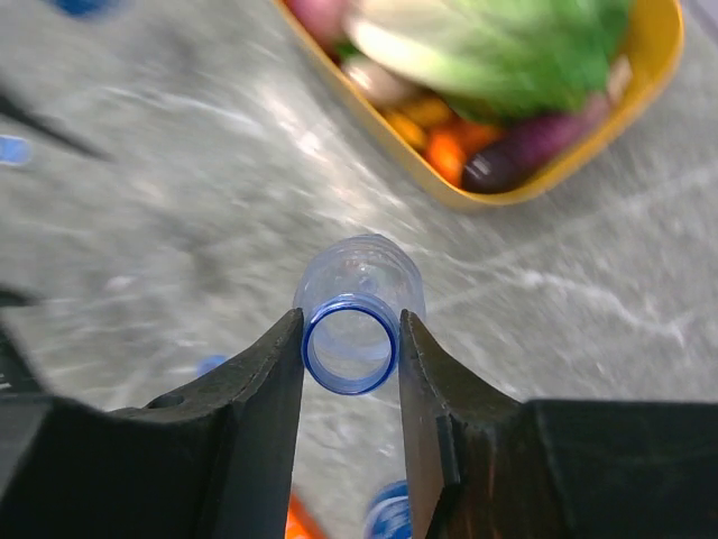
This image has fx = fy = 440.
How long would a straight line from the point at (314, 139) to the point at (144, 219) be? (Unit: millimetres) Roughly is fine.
I get 182 millimeters.

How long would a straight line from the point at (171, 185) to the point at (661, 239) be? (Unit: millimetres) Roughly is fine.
I get 468 millimeters.

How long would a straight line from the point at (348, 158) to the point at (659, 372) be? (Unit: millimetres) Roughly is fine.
I get 350 millimeters.

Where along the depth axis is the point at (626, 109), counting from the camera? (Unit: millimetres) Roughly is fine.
Close to 301 millimeters.

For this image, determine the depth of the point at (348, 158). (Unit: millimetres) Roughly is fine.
I'd estimate 421 millimeters.

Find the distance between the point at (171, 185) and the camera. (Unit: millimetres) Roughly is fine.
Maybe 426 millimeters.

